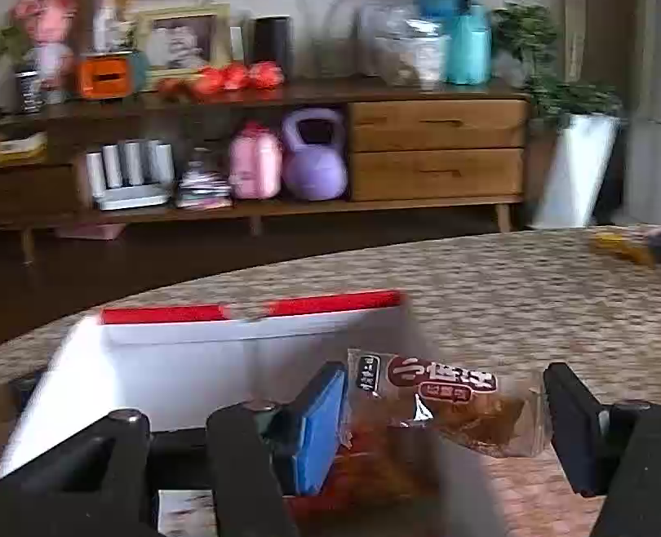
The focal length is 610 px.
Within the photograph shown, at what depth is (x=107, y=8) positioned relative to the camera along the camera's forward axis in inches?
65.95

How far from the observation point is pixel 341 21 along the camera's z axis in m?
1.858

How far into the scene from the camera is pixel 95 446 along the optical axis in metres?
0.094

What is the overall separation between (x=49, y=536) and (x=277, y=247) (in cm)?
178.8

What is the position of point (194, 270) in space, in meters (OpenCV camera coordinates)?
(-0.395, 0.009, 1.748)

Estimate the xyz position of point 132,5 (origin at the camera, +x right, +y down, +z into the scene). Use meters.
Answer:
(-0.664, -0.814, 1.764)

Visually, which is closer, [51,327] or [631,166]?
[51,327]

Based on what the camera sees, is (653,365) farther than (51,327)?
No

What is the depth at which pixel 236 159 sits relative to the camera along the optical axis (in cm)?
172.3

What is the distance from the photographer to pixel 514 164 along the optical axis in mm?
1685

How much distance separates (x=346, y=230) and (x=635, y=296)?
137.6 cm

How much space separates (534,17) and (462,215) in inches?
26.00

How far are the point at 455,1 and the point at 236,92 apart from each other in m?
0.703

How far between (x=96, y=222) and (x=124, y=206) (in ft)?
0.332

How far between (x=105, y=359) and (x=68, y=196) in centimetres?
154.0

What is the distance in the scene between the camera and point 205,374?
1.297 feet

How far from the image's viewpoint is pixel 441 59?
5.416 ft

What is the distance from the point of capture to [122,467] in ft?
0.283

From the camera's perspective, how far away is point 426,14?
1.754 meters

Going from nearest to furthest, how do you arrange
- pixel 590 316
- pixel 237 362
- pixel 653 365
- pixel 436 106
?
pixel 237 362 < pixel 653 365 < pixel 590 316 < pixel 436 106

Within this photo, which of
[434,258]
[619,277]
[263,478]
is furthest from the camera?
[434,258]

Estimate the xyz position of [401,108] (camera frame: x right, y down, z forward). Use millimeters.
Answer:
(188, -433, 1622)

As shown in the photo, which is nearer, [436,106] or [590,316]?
[590,316]
